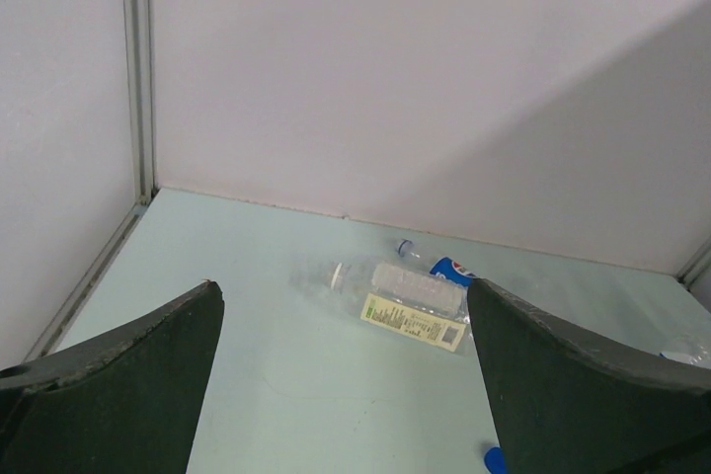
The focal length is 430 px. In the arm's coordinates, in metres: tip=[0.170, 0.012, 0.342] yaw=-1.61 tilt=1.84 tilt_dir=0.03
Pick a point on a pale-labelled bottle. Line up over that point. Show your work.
Pale-labelled bottle: at (402, 305)
Where the gripper would land: below the image
Error right in the image: about 0.136 m
Error up in the image: about 0.304 m
Image right, in the arm's axes = (cos(yaw), sin(yaw)) = (cos(-1.61), sin(-1.61)) = (-0.039, -0.999)
Image up, in the arm's axes = (-sin(yaw), cos(yaw)) = (0.999, -0.039)
Move = error right * image right + error up * image up = 0.136 * (-0.039, -0.999) + 0.304 * (0.999, -0.039) = (0.298, -0.148) m
New position = tip + move = (0.170, 0.012) + (0.298, -0.148) = (0.468, -0.136) m
Length of the move = sqrt(0.298^2 + (-0.148)^2) = 0.333 m
Lined up to begin with (within 0.02 m)? 0.333 >= 0.02, so no
